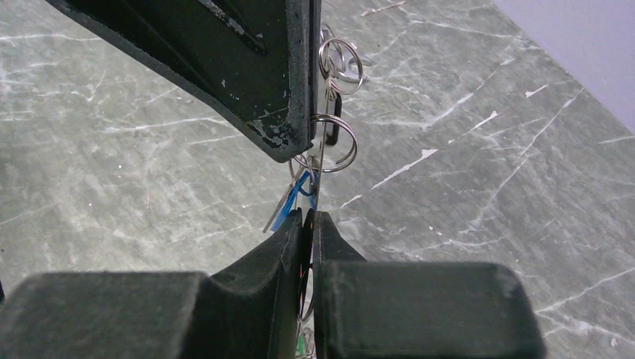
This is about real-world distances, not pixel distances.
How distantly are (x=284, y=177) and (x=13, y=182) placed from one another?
25.8 cm

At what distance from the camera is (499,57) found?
469mm

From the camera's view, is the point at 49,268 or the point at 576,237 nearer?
the point at 49,268

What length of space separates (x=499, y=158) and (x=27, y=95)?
53.9 centimetres

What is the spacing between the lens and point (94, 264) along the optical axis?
287 mm

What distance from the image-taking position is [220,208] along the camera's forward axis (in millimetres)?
323

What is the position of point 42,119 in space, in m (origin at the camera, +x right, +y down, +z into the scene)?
(-0.295, -0.062, 0.337)

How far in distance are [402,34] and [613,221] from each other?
13.89 inches

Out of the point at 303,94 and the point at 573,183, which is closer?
the point at 303,94

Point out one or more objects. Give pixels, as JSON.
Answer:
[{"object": "green key", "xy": [302, 346]}, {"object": "blue key", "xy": [290, 203]}]

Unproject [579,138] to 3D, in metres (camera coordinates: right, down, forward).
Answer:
(0.340, -0.052, 0.426)

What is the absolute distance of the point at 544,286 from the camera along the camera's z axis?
1.098ft

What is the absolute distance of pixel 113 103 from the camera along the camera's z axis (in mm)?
355

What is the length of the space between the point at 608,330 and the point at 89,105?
0.59 meters

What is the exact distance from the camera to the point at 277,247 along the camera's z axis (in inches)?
4.02

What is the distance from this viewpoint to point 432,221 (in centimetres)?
34.8

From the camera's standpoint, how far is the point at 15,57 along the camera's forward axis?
36.3 cm

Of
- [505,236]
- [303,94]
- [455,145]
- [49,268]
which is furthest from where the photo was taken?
[455,145]
